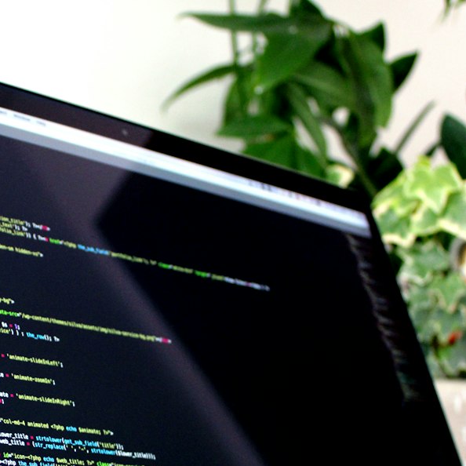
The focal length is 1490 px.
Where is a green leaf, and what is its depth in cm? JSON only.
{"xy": [368, 85], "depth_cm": 62.0}
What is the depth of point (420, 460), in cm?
43.1
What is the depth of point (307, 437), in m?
0.41
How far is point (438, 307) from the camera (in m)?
0.57
